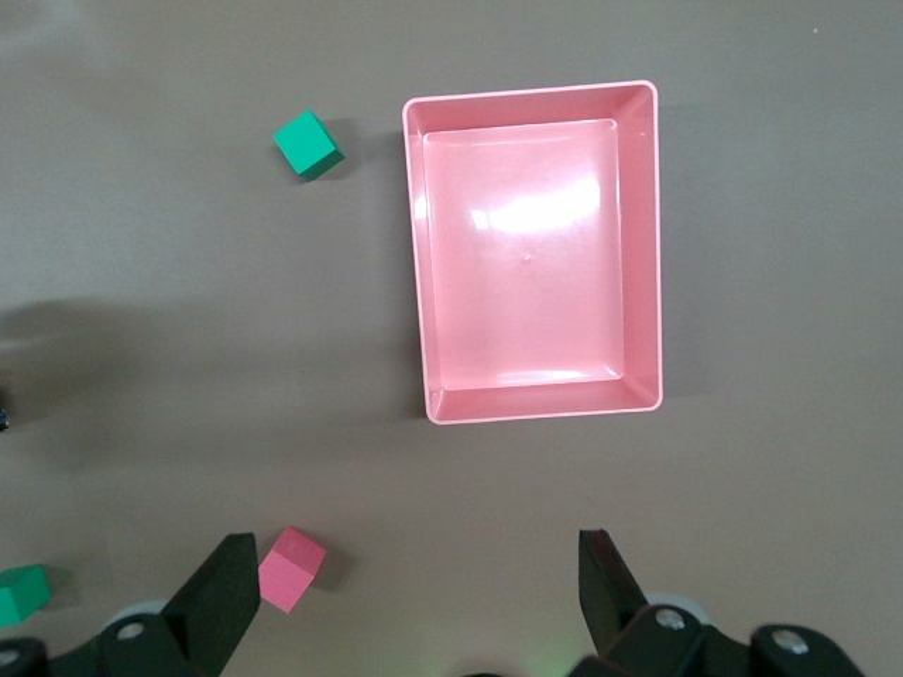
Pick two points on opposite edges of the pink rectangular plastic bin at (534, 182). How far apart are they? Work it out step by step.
Actual span ≈ 32.7 cm
Edges: (528, 91), (553, 414)
Span in pixels = √((553 − 528)² + (414 − 91)²) = 324 px
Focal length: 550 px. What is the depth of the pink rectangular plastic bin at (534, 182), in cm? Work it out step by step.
Distance = focal length × actual span / span in pixels = 550 × 32.7 / 324 = 55.5 cm
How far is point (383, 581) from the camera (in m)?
0.699
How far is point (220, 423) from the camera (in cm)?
66.9
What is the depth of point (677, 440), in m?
0.660
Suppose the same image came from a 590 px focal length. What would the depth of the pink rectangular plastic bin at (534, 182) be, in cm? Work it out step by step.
Distance = focal length × actual span / span in pixels = 590 × 32.7 / 324 = 59.5 cm
